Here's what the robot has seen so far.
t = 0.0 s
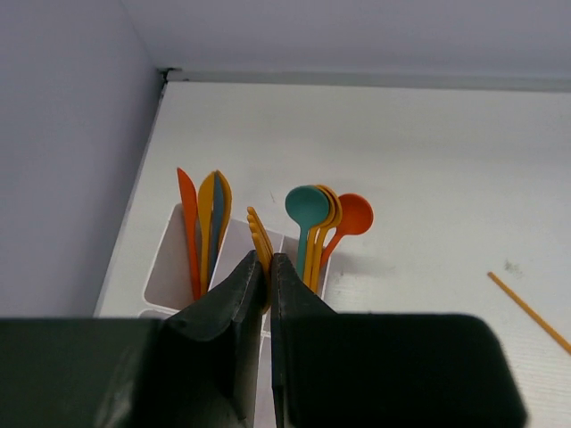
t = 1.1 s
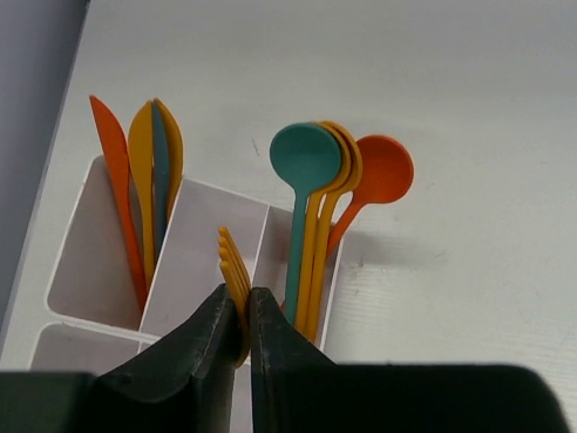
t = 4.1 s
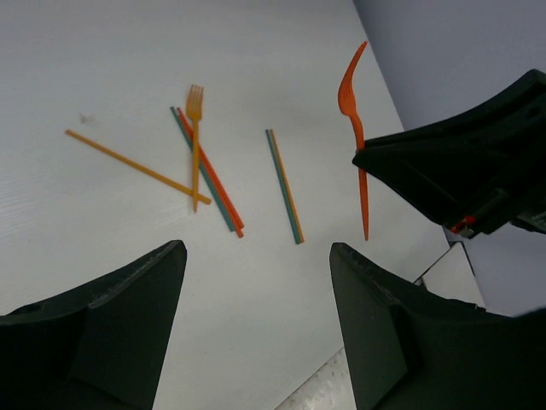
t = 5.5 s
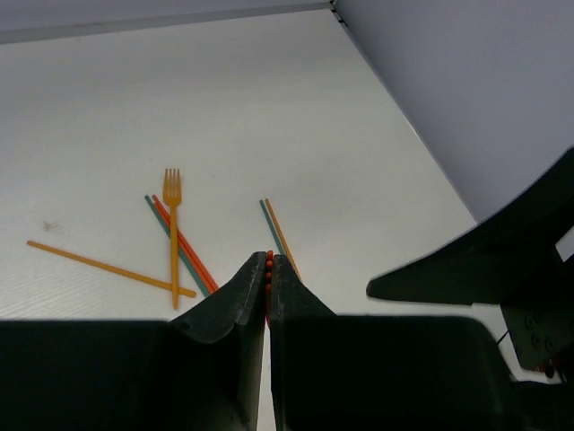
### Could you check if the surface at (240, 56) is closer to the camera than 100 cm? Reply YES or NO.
YES

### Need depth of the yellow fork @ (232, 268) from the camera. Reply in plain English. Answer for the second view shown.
In camera coordinates, the yellow fork @ (232, 268) has a depth of 13.9 cm.

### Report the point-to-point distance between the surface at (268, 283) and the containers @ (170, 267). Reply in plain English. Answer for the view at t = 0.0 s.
A string stretched from the surface at (268, 283) to the containers @ (170, 267) would measure 21.6 cm.

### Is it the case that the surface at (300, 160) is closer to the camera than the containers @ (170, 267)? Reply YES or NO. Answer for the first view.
NO

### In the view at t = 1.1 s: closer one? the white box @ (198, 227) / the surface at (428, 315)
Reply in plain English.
Comparing how far the white box @ (198, 227) and the surface at (428, 315) are from the camera, the nearer is the white box @ (198, 227).

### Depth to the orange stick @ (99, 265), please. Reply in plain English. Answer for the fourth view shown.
Seen from the camera, the orange stick @ (99, 265) lies at a depth of 38.7 cm.

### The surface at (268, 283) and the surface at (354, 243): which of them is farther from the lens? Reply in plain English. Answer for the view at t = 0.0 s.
Comparing how far the surface at (268, 283) and the surface at (354, 243) are from the camera, the farther is the surface at (354, 243).

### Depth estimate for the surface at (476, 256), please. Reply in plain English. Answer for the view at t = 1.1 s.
From the lens, the surface at (476, 256) is about 35.2 cm away.

